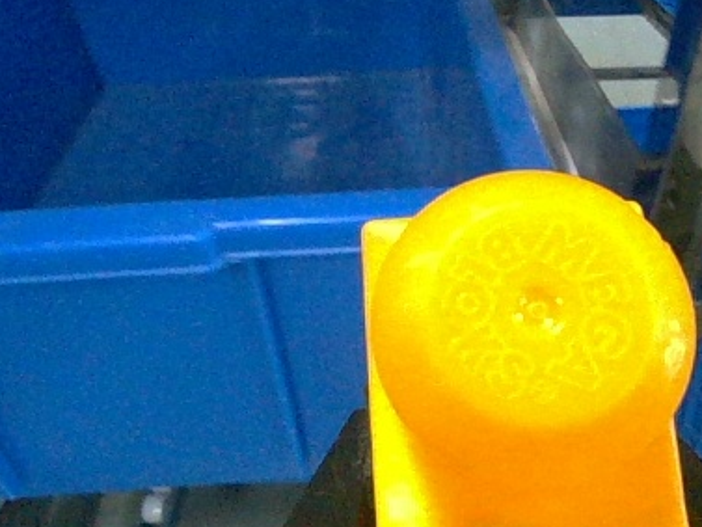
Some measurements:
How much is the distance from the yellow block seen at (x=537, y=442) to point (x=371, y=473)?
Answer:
It comes to 2.1 cm.
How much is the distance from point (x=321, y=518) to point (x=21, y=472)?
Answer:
It comes to 33.4 cm.
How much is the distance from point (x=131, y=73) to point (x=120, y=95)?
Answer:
It comes to 2.3 cm.
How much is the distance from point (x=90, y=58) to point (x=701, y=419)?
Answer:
It comes to 66.4 cm.
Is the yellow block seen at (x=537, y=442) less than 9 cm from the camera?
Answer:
yes
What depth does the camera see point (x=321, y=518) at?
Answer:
Depth: 7.2 cm.
